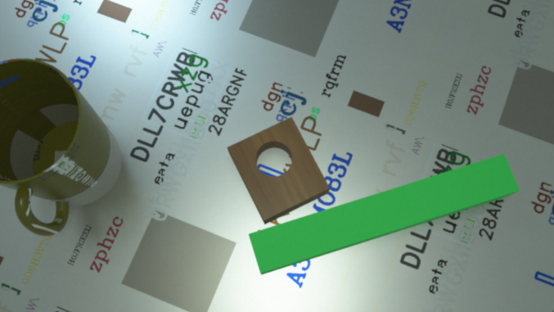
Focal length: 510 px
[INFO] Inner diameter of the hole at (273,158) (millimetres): 31 millimetres
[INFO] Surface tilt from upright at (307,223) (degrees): 90 deg
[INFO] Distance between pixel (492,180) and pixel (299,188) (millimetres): 160 millimetres
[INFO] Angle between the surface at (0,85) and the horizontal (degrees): 87 deg
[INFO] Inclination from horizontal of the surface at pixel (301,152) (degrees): 0 deg
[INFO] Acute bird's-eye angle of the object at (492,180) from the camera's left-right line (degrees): 17 deg
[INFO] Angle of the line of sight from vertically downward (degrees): 17 deg
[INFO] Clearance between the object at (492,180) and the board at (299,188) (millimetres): 7 millimetres
